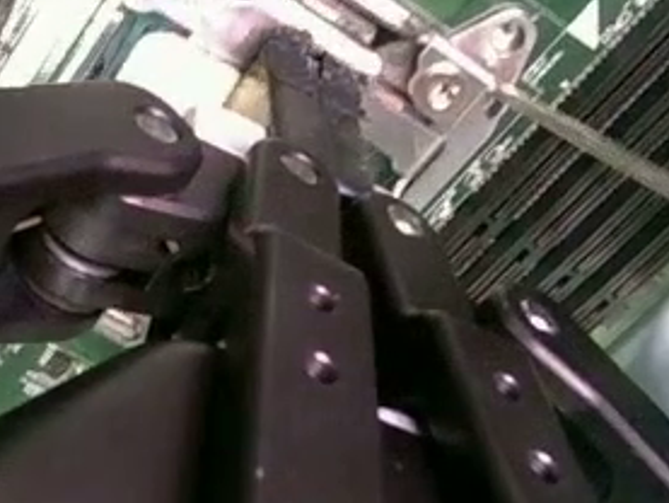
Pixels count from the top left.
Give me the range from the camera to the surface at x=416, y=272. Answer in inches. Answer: 4.6 inches
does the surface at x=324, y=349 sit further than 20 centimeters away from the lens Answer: no
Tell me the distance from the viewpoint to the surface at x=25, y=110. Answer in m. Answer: 0.098 meters
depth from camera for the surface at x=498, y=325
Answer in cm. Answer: 12.1 centimeters
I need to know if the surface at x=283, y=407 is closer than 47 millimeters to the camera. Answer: no
